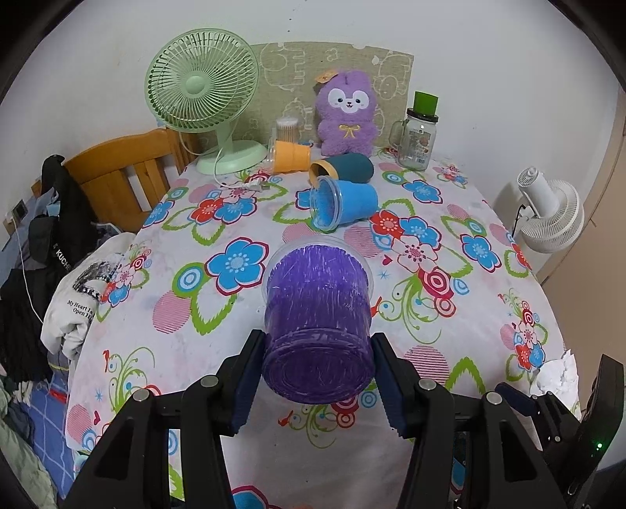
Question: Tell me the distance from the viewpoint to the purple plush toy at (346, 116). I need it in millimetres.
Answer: 441 mm.

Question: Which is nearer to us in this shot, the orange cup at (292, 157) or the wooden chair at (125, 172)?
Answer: The orange cup.

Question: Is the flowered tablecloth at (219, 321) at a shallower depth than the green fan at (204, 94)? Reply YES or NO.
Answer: YES.

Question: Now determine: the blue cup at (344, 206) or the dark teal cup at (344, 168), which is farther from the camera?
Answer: The dark teal cup.

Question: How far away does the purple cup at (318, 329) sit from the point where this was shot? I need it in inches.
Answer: 3.8 in.

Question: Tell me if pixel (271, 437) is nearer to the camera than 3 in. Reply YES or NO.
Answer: NO.

